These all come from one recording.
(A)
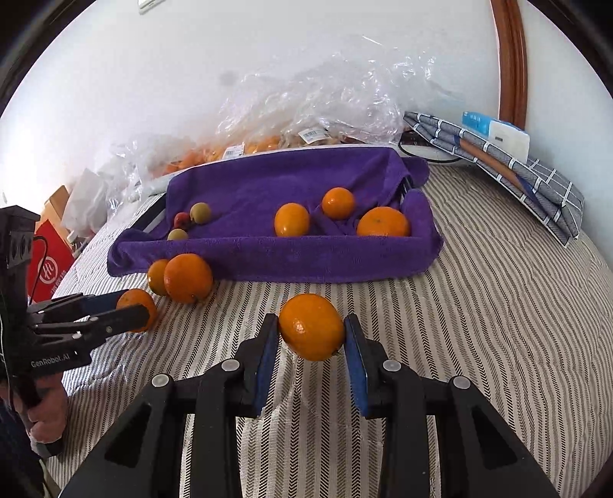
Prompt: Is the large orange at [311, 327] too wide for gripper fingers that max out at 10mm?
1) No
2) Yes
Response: 2

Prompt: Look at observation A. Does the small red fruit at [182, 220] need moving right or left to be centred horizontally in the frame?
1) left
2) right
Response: 2

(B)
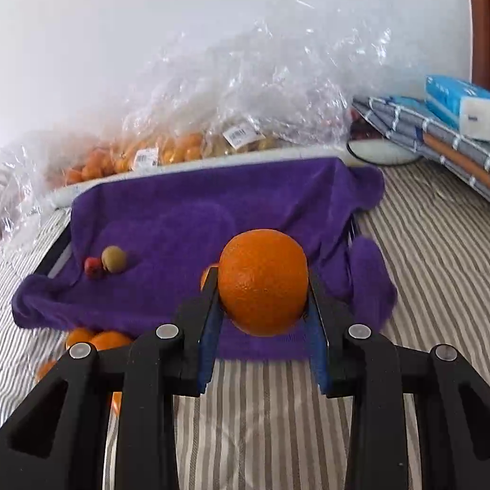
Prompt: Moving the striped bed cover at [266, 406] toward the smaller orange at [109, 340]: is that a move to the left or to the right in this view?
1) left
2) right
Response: 1

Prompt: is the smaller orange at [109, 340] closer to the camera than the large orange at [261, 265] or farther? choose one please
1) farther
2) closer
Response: 1

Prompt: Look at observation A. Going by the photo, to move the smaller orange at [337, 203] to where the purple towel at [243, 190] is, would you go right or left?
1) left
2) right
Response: 1

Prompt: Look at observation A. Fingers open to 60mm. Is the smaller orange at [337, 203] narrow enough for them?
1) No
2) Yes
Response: 2

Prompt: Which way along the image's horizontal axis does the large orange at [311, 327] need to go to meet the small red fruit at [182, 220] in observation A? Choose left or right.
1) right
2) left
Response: 2

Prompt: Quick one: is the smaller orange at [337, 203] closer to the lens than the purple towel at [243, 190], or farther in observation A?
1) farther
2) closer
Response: 2

